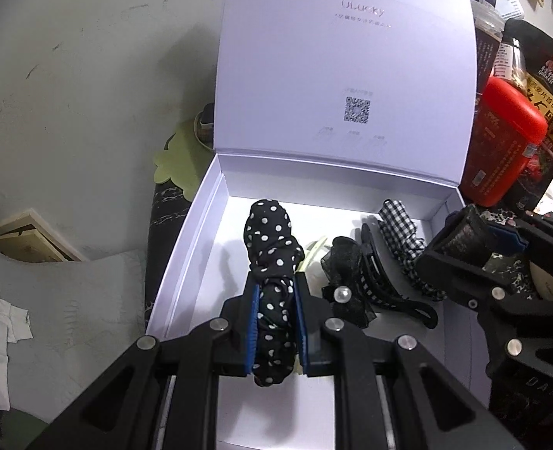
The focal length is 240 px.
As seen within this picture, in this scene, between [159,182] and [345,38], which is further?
[159,182]

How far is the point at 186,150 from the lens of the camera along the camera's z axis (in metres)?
0.275

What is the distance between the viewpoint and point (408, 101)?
0.482ft

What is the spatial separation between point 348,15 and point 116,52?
0.283m

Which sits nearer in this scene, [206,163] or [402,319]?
[402,319]

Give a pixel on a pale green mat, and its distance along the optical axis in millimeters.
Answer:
(176,159), 269 millimeters

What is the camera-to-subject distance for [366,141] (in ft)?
0.552

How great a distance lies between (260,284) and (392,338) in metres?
0.128

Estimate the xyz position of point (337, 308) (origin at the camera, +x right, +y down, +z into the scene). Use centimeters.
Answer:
(4.1, 5.6, 15.0)

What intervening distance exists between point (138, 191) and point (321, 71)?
0.397 meters

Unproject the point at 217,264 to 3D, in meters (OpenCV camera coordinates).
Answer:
(-0.049, 0.034, 0.195)

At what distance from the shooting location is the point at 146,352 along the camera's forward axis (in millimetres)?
60

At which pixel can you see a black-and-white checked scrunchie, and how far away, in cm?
(404,237), 17.3 cm

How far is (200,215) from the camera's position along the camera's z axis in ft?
0.570

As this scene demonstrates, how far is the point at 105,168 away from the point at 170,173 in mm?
206

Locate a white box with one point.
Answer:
(191, 245)

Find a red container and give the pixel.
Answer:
[505,140]

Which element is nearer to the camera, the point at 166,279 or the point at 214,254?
the point at 166,279

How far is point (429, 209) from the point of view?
0.201 m

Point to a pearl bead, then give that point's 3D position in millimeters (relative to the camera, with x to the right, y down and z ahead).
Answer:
[342,291], at (43, 44, 146)

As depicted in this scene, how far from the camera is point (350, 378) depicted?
54 mm

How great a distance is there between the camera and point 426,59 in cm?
12.7
